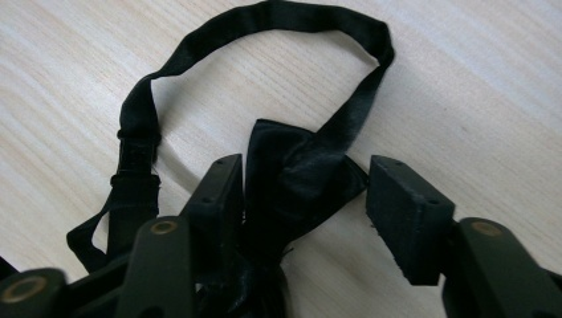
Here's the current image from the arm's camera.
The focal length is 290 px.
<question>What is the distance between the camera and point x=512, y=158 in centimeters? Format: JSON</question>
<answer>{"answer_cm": 10.8}</answer>
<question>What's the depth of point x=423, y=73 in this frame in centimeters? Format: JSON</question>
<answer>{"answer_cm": 11.0}</answer>
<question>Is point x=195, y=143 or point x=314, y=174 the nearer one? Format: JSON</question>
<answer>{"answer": "point x=314, y=174"}</answer>
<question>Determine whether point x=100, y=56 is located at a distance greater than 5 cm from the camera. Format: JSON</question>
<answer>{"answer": true}</answer>
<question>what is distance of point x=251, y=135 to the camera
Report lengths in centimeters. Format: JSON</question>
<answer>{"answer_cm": 10.7}</answer>
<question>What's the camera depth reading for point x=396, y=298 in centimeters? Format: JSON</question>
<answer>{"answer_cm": 11.6}</answer>
